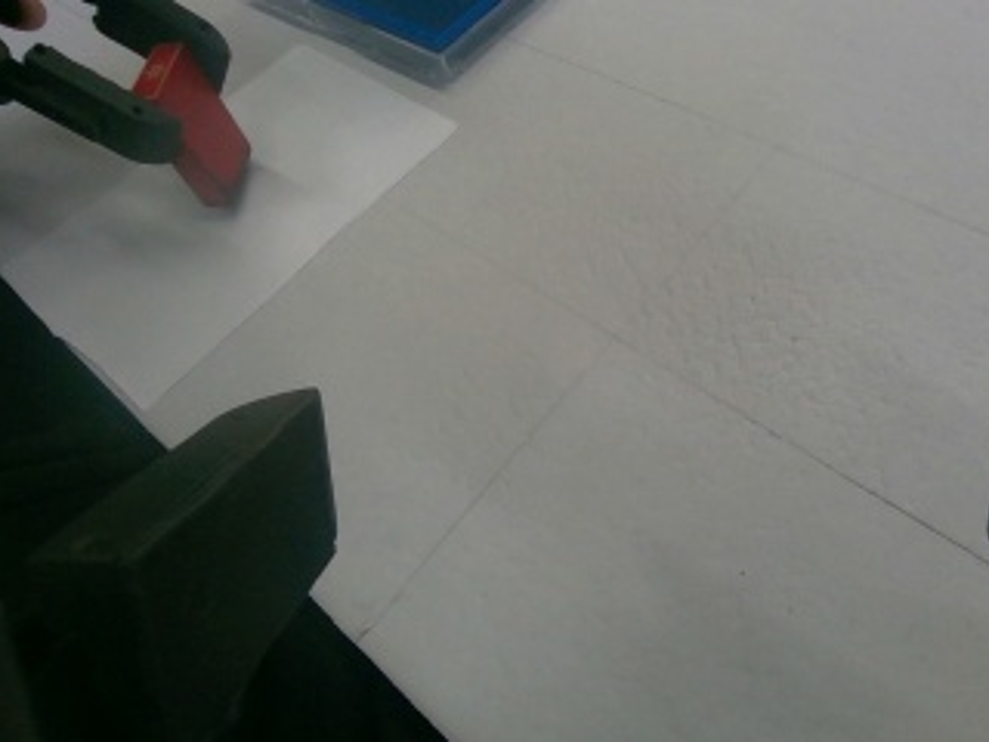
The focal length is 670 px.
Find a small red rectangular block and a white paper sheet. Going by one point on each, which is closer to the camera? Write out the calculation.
Small red rectangular block: pixel (174, 85), depth ~ 21.6 cm
White paper sheet: pixel (149, 273), depth ~ 24.2 cm
Compare the depths: 21.6 < 24.2
Closer: small red rectangular block
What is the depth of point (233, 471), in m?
0.066
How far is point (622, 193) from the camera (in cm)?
23.0
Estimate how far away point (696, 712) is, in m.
0.152
